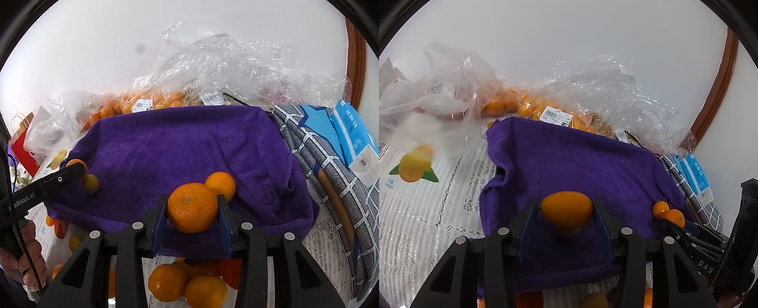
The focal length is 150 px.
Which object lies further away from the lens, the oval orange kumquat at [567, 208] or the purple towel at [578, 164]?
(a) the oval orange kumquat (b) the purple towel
(b) the purple towel
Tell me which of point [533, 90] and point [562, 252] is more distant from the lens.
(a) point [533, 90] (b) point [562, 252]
(a) point [533, 90]
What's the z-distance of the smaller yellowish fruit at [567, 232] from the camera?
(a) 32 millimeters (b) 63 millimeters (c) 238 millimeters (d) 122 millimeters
(d) 122 millimeters
